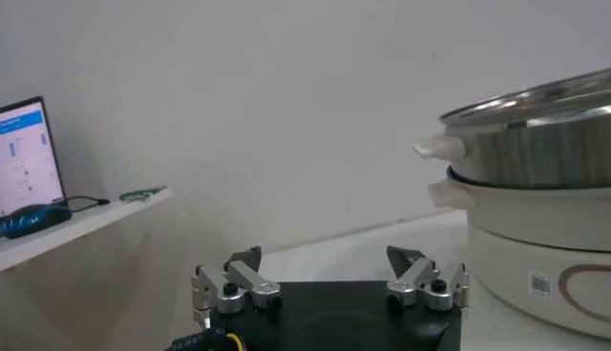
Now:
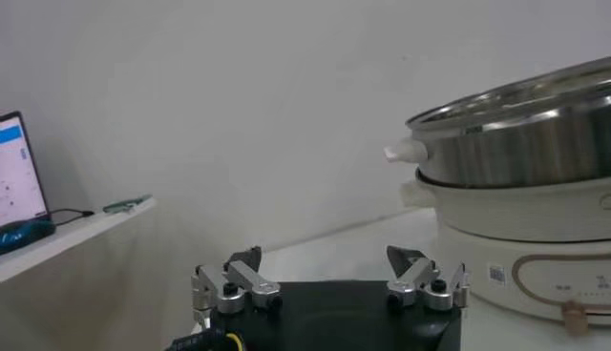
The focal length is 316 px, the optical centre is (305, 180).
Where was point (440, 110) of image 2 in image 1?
[479, 106]
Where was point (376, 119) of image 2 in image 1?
[401, 118]
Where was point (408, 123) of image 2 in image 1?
[442, 118]
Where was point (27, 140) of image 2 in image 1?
[47, 126]
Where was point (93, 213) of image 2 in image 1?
[108, 201]
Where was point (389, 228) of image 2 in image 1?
[410, 231]
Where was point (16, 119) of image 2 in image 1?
[38, 104]
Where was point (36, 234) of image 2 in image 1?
[53, 218]
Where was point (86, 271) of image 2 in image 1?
[98, 260]
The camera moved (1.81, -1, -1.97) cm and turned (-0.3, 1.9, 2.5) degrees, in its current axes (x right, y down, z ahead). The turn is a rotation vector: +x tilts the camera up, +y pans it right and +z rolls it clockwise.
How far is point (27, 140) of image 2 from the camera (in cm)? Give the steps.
Same point in image 1: (47, 126)
Lens distortion: small
Without the rotation = (47, 126) rotated by (0.3, -1.9, -2.5) degrees = (27, 135)
Disparity in y = 135 - 140 = -5 px, too small to triangulate
Depth by eye: about 68.3 cm
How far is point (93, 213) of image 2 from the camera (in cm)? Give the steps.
Same point in image 1: (108, 201)
Lens distortion: small
Without the rotation = (108, 201) rotated by (0.3, -1.9, -2.5) degrees = (94, 209)
Disparity in y = 209 - 213 = -4 px, too small to triangulate
Depth by eye: about 71.3 cm
